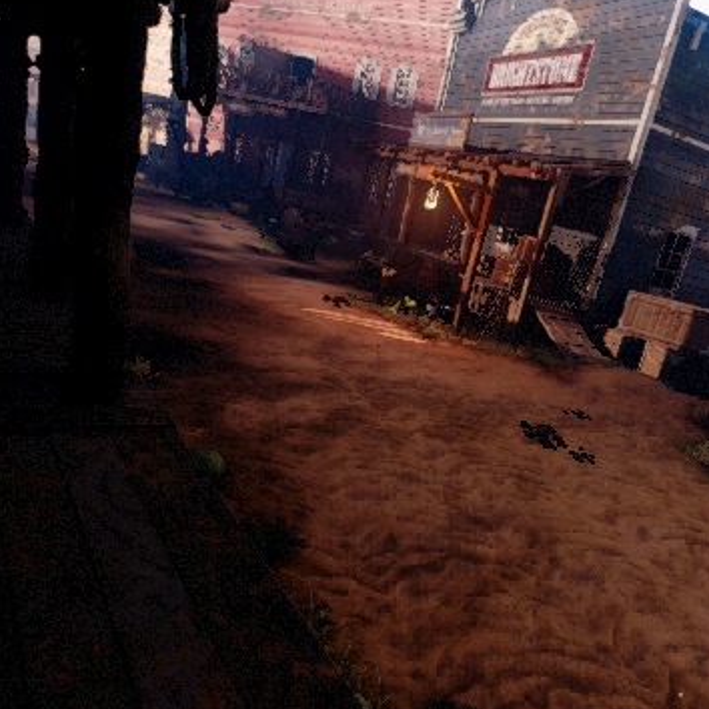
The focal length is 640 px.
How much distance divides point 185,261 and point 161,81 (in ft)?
90.5

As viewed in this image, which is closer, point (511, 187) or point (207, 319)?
point (207, 319)

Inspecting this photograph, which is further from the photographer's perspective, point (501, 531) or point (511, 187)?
point (511, 187)

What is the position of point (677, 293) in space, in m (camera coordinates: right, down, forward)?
(7.87, -1.51, 14.90)

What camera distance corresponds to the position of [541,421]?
8.86 meters

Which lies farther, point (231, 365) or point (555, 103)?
point (555, 103)

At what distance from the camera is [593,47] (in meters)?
15.1

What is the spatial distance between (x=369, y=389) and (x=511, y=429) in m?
1.98

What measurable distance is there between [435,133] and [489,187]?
548cm

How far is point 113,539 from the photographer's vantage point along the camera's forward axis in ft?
8.98

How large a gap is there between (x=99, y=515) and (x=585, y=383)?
9934mm

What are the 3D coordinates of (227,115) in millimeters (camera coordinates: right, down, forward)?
(-6270, -12113, 35636)

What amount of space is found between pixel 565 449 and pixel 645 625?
3602 mm

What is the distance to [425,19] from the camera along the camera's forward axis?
27.5 metres

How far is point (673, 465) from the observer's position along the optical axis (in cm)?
811

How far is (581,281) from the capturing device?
14444mm

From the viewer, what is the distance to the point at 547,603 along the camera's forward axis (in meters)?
4.46

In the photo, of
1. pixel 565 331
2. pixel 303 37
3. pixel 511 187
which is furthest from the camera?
pixel 303 37

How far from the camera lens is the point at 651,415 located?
1042cm

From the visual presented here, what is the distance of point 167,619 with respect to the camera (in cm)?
231

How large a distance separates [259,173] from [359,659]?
28898 millimetres

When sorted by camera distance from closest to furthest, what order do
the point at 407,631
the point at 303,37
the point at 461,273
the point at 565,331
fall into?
the point at 407,631 < the point at 565,331 < the point at 461,273 < the point at 303,37

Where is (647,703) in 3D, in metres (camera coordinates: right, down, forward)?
(1.81, 2.16, 3.57)
